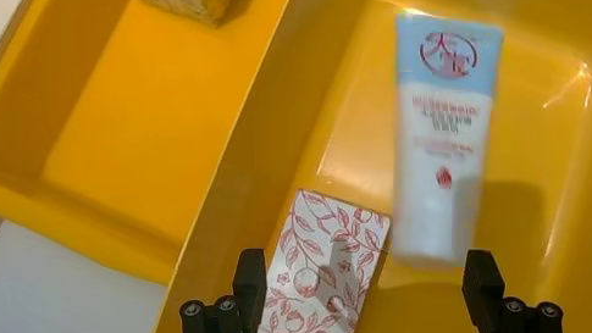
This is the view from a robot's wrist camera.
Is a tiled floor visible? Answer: nope
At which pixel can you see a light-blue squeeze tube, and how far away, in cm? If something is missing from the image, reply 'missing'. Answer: column 443, row 137, 27 cm
